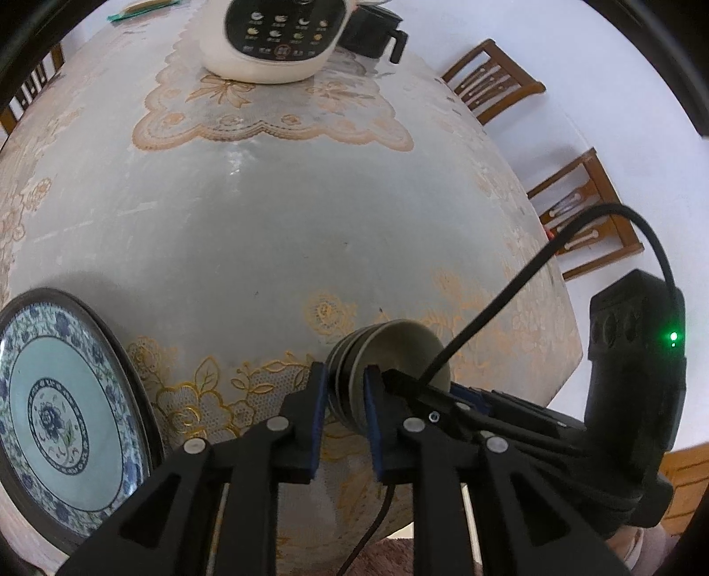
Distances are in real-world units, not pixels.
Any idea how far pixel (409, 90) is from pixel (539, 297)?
14.7 inches.
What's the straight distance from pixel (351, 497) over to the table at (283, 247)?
6.7 inches.
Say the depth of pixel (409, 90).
13.1 inches.
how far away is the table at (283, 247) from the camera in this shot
6.8 inches.
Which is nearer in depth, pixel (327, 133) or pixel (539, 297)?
Pixel (327, 133).
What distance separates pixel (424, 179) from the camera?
10.0 inches.
